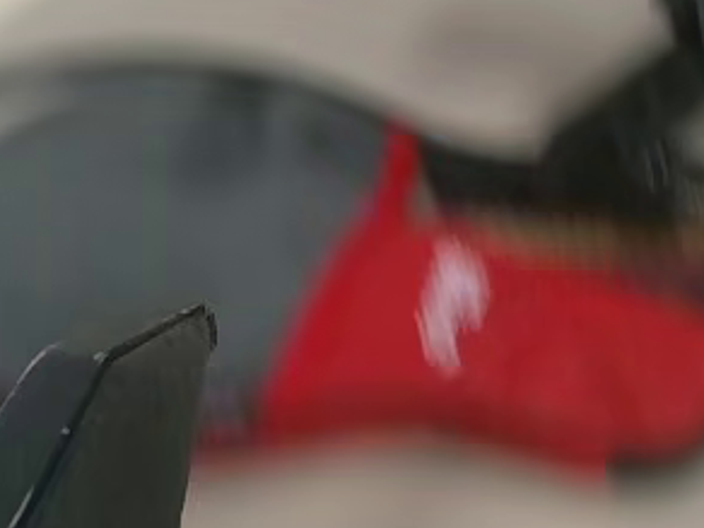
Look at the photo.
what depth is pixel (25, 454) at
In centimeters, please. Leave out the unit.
7
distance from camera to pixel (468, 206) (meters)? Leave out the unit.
0.31
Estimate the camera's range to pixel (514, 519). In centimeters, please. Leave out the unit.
22
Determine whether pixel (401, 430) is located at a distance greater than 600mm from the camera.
no
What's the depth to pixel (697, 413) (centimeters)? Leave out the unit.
23
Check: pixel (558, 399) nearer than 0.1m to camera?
no
